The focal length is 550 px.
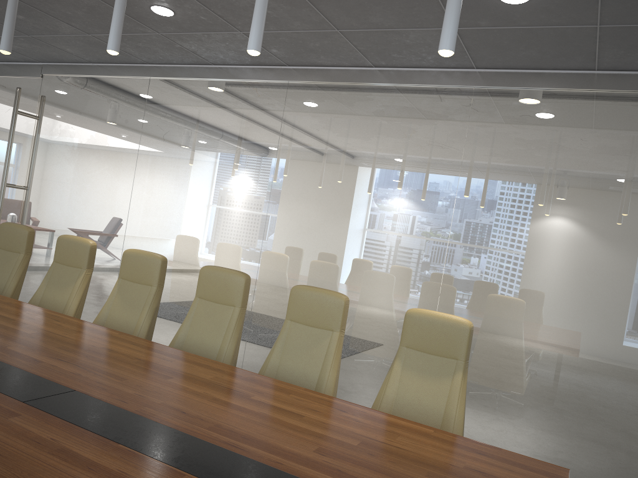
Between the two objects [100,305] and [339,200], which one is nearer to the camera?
[339,200]

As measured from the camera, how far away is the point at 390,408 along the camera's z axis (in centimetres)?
341

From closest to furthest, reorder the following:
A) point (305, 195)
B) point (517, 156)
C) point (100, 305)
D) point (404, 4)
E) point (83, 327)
point (83, 327)
point (404, 4)
point (517, 156)
point (305, 195)
point (100, 305)

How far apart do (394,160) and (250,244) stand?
1.84m

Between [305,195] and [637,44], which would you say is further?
[305,195]

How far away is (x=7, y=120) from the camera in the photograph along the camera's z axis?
803 cm

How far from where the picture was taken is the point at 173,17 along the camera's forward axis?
16.5ft

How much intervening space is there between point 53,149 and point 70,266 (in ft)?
11.5

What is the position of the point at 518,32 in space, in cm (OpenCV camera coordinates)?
(149, -155, 413)

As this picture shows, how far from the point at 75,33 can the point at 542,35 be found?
15.8ft

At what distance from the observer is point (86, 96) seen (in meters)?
7.35

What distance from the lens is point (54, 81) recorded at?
25.1 ft

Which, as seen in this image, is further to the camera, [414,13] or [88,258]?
[88,258]

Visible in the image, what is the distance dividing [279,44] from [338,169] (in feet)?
4.41

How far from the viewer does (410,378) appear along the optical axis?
343 centimetres

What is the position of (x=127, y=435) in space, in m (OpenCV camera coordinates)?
(-0.73, 0.75, 2.10)

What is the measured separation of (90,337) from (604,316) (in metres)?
3.94

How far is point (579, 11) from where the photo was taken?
366 cm

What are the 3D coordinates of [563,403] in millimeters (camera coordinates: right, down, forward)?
(2053, 1384, 4639)

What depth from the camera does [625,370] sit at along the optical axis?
4458 millimetres

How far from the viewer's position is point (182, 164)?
6570 millimetres

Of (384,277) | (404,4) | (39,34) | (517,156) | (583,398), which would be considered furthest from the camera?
(39,34)

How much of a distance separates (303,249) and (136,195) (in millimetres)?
2435
